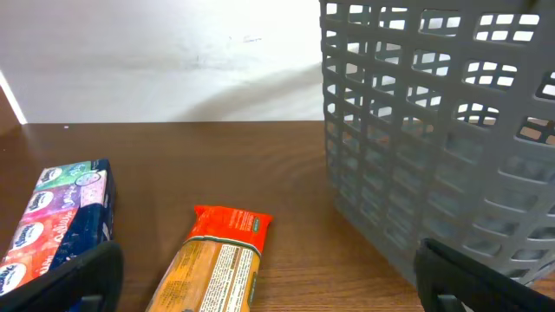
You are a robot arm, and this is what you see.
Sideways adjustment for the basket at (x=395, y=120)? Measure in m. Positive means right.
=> 0.090
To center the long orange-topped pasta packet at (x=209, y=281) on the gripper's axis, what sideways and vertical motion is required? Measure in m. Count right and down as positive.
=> -0.059, 0.133
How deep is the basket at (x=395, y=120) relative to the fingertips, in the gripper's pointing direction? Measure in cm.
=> 13.4
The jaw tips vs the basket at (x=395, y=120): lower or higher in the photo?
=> lower
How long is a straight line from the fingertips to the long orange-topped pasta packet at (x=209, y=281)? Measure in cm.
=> 17.7
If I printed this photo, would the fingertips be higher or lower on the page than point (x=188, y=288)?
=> higher
